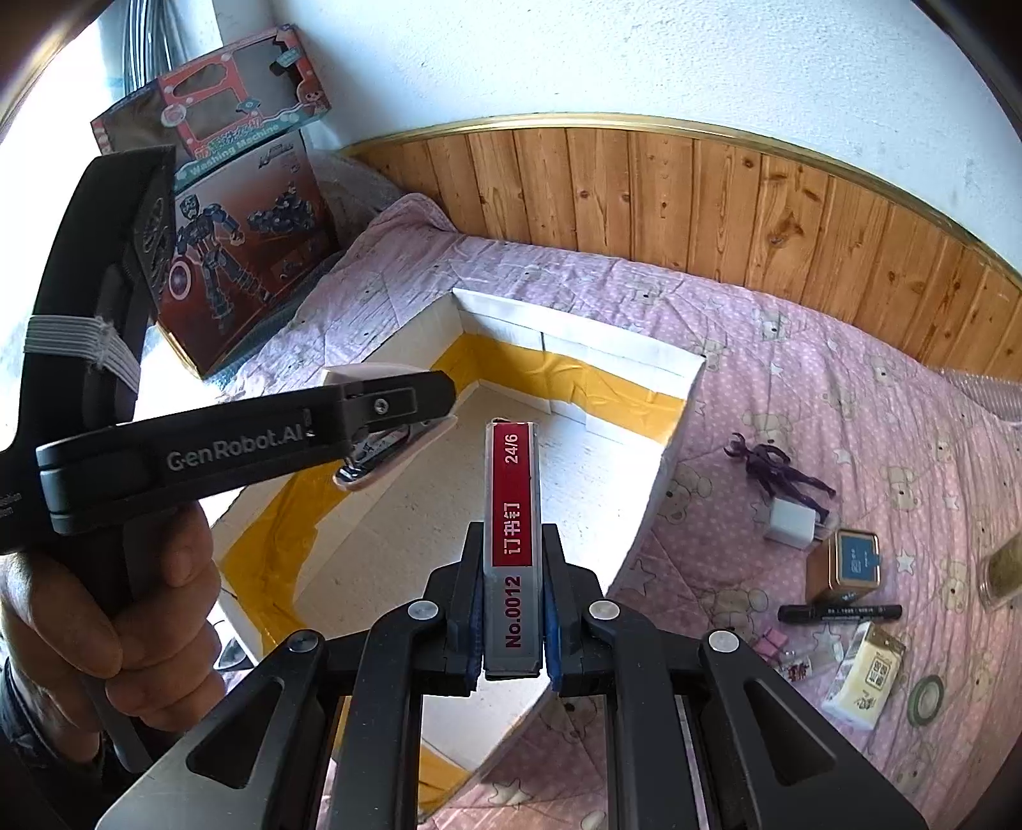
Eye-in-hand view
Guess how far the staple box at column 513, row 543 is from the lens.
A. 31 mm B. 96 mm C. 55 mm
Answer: B
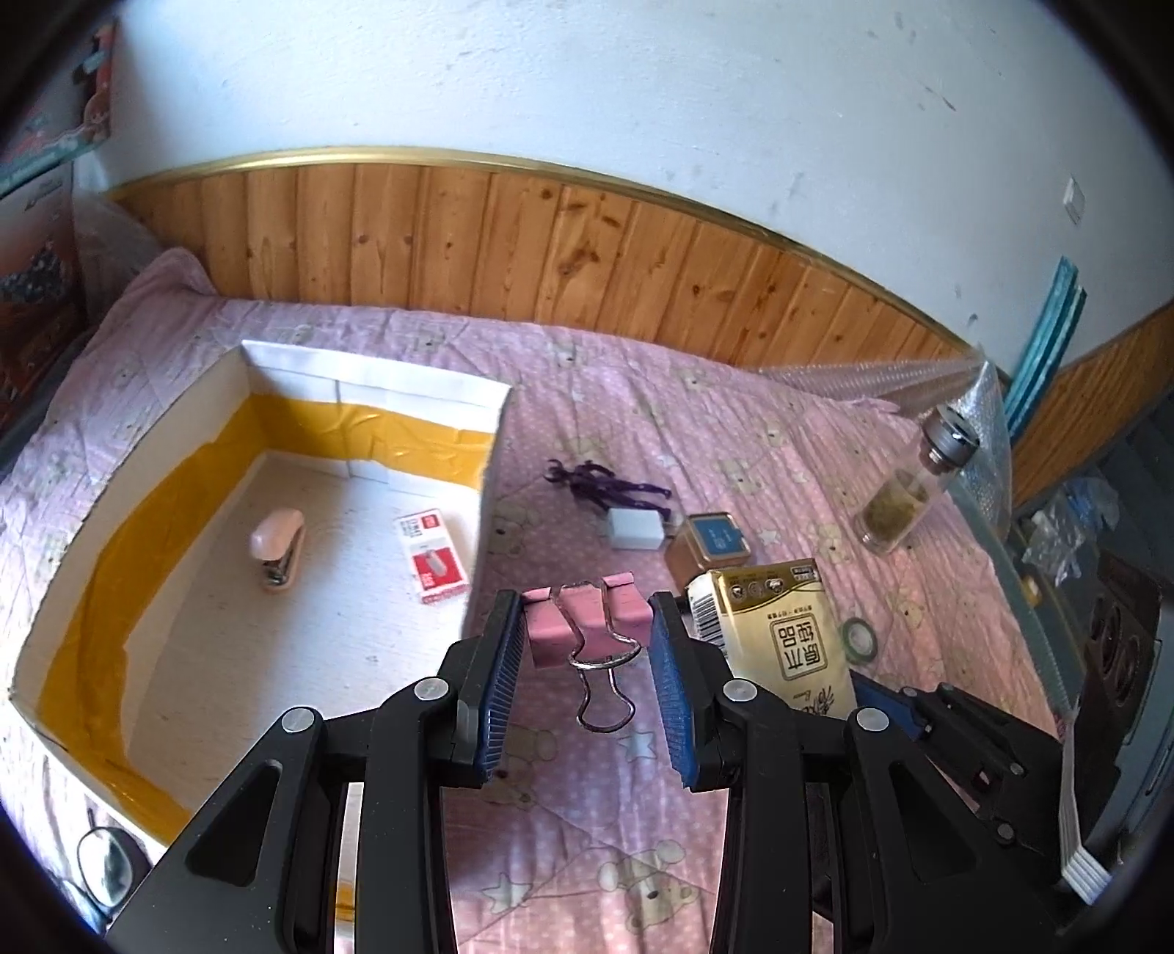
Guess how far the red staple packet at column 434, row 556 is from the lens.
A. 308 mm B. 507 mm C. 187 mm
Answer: A
